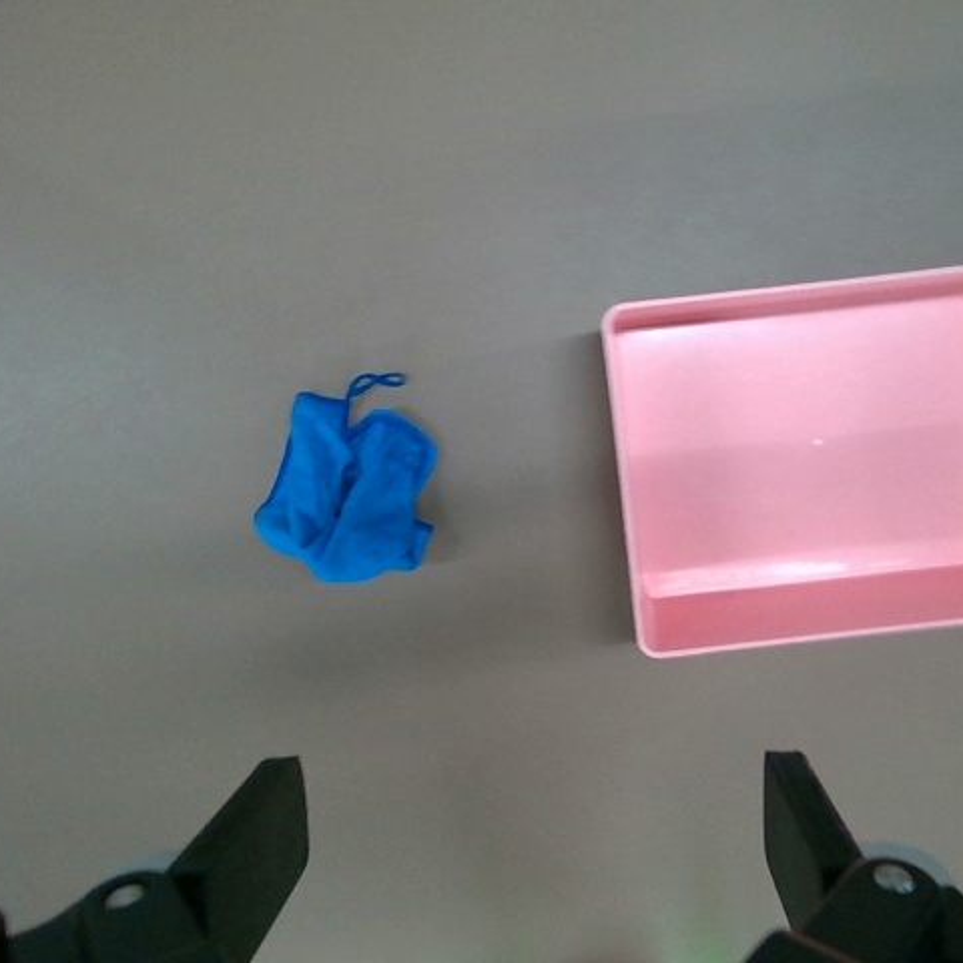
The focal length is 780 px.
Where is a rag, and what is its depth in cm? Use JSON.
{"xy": [348, 498], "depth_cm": 58.8}
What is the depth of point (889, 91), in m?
0.56
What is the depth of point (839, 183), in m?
0.58
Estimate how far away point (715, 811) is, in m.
0.66
